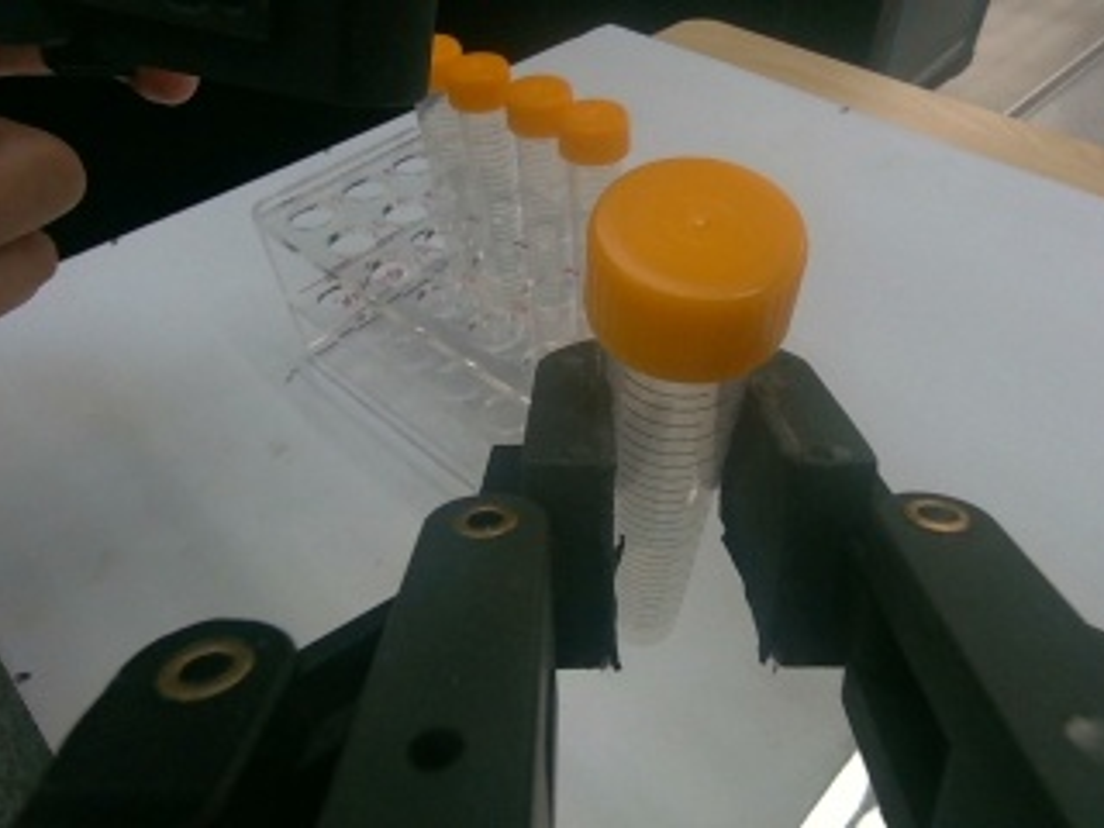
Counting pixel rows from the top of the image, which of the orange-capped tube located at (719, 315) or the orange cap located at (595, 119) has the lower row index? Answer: The orange cap.
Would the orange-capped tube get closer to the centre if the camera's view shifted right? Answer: Yes.
